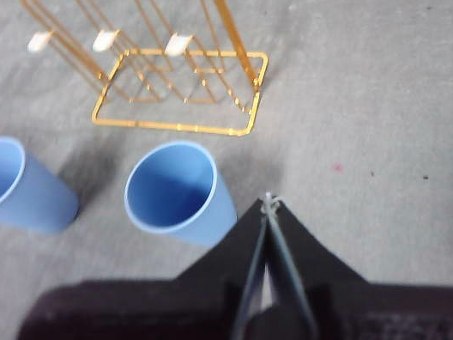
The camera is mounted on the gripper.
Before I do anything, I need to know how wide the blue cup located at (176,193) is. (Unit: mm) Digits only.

103

